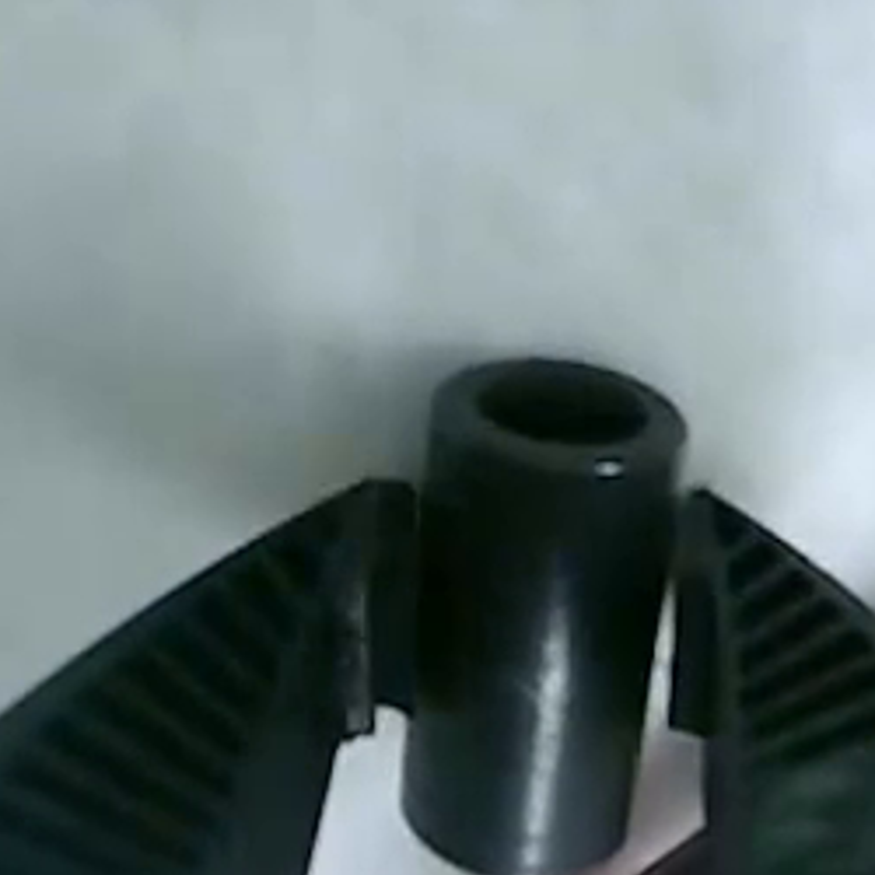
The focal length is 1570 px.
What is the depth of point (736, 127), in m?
0.10
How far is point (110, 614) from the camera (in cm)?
11.9
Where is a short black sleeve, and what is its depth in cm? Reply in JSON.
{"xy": [547, 589], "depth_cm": 10.5}
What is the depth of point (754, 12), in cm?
10.0
